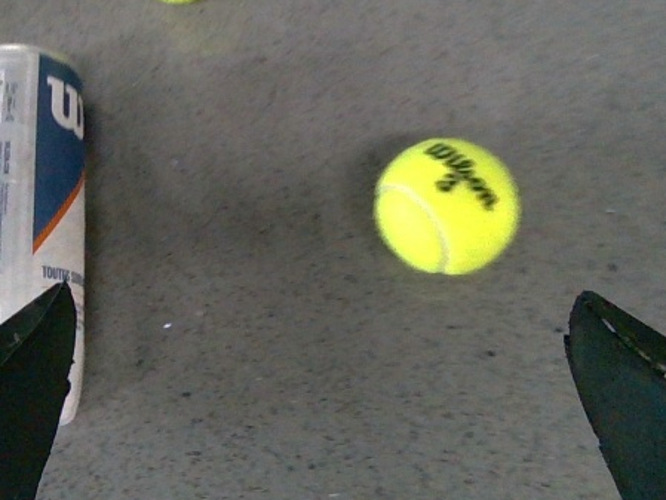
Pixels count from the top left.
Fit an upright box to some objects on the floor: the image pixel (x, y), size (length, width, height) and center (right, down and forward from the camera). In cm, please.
1. yellow tennis ball: [444, 205]; [6.2, 6.2, 6.4]; [5.5, -1.6, 30.4] cm

